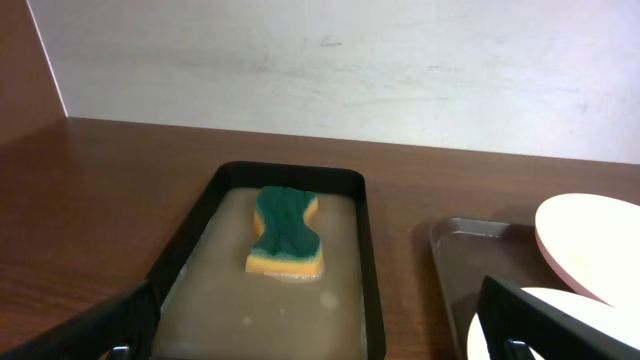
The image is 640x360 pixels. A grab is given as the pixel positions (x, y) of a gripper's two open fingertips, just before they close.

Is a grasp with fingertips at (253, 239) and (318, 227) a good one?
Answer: Yes

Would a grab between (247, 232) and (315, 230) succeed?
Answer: Yes

